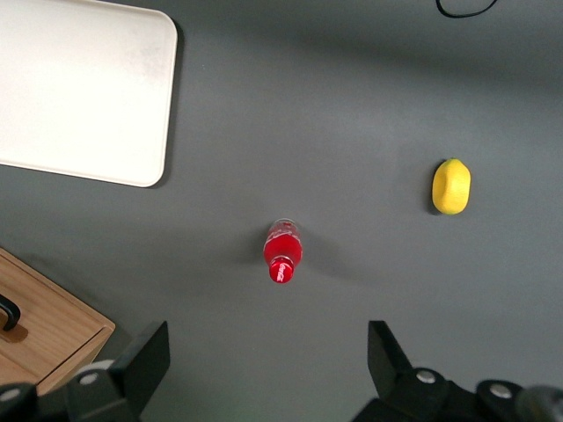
1. width of the yellow lemon at <451, 186>? In centimetres, please.
5.6
2. Work out whether the red bottle at <283, 252> or the yellow lemon at <451, 186> is the more distant one.
yellow lemon
3. Tell me how long the yellow lemon at <451, 186> is, end to end. In centimetres, please.
8.7
4. From the cabinet at <48, 331>, how far is the red bottle at <283, 252>? In centimetres, please.
38.5
